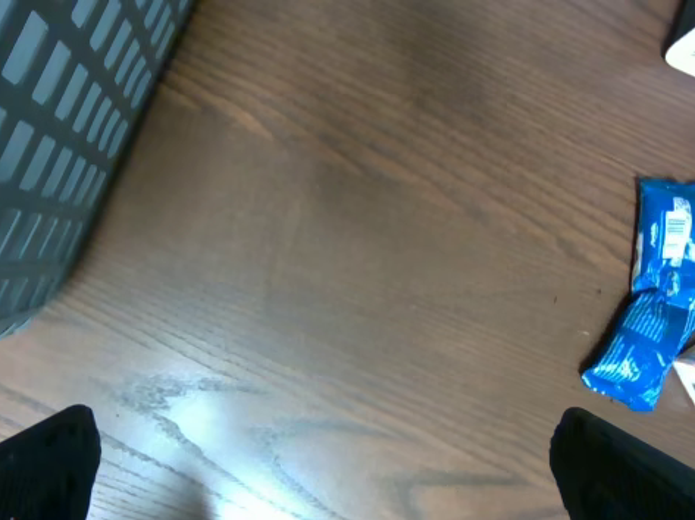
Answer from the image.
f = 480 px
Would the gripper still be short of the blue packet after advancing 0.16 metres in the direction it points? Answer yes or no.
yes
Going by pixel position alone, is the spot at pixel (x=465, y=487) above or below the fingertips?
In the image, the spot at pixel (x=465, y=487) is below the fingertips.
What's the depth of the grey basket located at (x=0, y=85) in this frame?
Along the camera's viewing axis, the grey basket is 0.176 metres out.
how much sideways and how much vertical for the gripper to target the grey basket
Before approaching the grey basket, the arm must first move 0.119 metres to the left and 0.055 metres up.
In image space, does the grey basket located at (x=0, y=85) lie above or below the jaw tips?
In the photo, the grey basket located at (x=0, y=85) is above the jaw tips.
